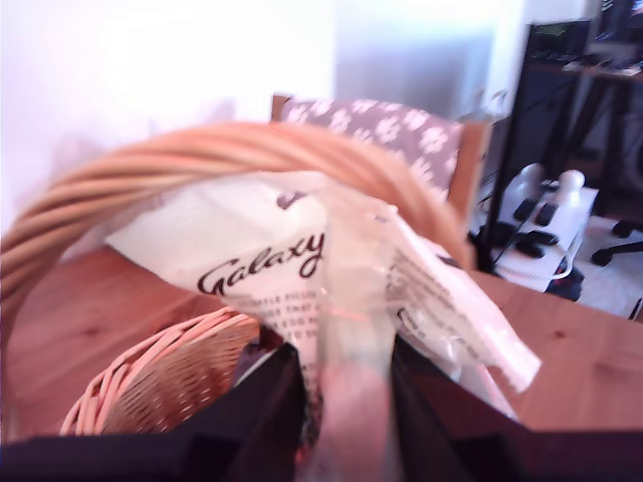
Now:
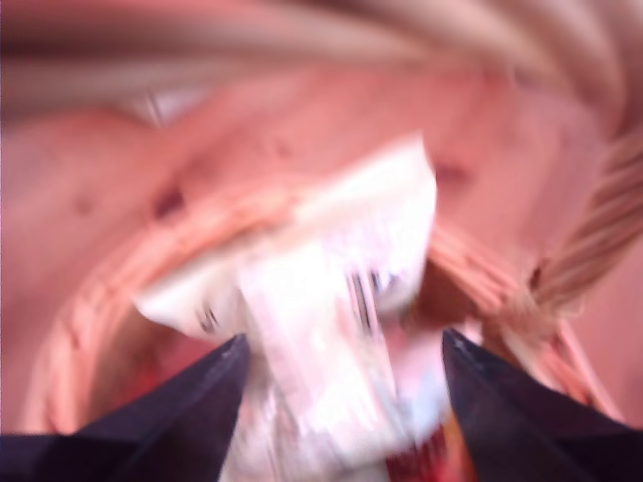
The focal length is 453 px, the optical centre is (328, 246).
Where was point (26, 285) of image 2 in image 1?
[31, 389]
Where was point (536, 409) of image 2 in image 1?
on the gripper
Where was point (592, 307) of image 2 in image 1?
hidden
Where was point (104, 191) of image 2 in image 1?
[115, 320]
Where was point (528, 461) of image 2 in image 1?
on the gripper
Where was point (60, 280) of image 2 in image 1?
[62, 388]
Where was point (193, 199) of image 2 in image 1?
hidden
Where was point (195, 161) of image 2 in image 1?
[196, 303]
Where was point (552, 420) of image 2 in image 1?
on the gripper
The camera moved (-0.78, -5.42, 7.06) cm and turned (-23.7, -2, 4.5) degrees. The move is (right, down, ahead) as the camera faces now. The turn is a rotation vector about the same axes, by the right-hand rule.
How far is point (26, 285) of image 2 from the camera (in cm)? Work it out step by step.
In image 1: (31, 389)
Lens distortion: small
With the camera's turn undone = (31, 389) rotated by (23.7, 2, -4.5) degrees = (71, 217)
Disparity in y = 217 - 285 = -68 px
Pixels from centre = 217 - 246 = -29 px
Depth = (focal length * move down - pixels from centre * move ahead) / disparity = (453 * (-5.42) - (-29) * 7.06) / (-68) = (-2455.26 - (-204.74)) / (-68) = -2250.52 / (-68) = 33.1 cm
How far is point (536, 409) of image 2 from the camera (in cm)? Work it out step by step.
In image 1: it moves with the camera, so can't triangulate
Estimated depth ≈ 8.6 cm
